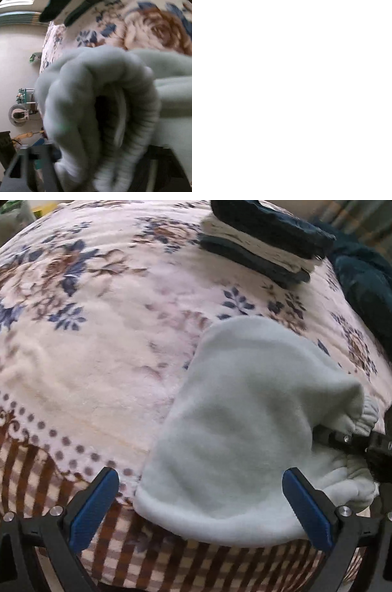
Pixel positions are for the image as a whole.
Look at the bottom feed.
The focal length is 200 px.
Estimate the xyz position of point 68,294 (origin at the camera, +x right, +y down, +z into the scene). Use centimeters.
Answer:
(-22.1, -18.1, 26.2)

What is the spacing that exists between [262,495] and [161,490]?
0.117 meters

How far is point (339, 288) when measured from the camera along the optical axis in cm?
52.9

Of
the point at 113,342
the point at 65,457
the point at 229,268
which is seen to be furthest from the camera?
the point at 229,268

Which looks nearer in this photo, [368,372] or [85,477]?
[85,477]

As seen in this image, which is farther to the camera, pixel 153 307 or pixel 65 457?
pixel 153 307

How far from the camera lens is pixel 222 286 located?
358 millimetres

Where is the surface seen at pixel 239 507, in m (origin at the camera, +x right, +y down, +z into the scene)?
(0.049, 0.124, 0.196)

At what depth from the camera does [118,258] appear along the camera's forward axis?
31.2 centimetres

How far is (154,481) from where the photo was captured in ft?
0.637

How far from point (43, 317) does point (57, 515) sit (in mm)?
322

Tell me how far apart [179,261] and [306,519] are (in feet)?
1.476

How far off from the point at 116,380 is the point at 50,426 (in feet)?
0.352

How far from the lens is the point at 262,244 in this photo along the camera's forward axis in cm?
35.0

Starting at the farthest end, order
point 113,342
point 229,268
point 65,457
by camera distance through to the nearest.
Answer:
point 229,268 → point 113,342 → point 65,457

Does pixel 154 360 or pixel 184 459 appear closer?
pixel 184 459

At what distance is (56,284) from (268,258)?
46.7cm

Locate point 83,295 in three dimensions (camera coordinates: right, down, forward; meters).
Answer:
(-0.191, -0.176, 0.270)

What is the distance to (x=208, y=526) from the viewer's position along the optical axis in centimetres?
17.1

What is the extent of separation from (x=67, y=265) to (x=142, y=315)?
0.766 feet

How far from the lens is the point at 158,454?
8.15 inches

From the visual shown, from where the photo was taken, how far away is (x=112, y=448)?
220mm

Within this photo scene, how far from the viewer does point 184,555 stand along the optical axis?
197mm
